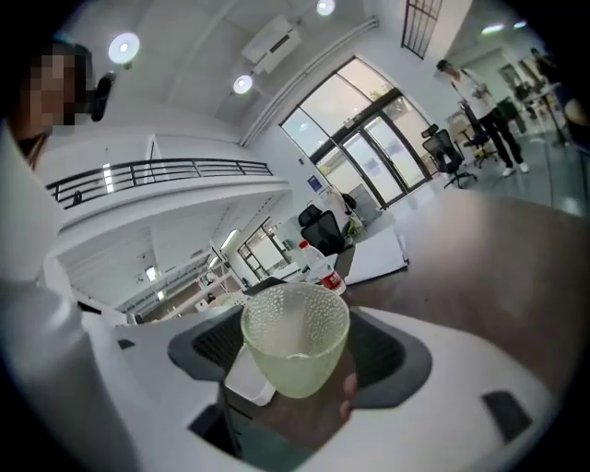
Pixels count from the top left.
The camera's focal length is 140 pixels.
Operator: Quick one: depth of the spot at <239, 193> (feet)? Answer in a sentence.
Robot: The distance from the camera to the spot at <239, 193> is 8.6 ft.
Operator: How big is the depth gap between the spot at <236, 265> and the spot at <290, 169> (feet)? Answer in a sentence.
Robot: The depth offset of the spot at <236, 265> relative to the spot at <290, 169> is 6.7 ft.
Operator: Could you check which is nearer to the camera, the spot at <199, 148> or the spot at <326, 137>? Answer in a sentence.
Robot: In the depth comparison of the spot at <199, 148> and the spot at <326, 137>, the closer one is the spot at <199, 148>.
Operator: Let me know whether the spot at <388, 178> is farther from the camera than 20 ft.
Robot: no
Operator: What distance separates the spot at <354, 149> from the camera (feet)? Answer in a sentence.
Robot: The camera sees the spot at <354, 149> at a depth of 10.9 ft.
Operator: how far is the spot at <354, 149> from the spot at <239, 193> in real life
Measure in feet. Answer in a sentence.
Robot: The actual distance between the spot at <239, 193> and the spot at <354, 149> is close to 10.7 ft.
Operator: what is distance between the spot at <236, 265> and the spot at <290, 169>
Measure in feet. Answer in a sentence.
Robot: Measured point to point, the spot at <236, 265> and the spot at <290, 169> are 15.5 ft apart.
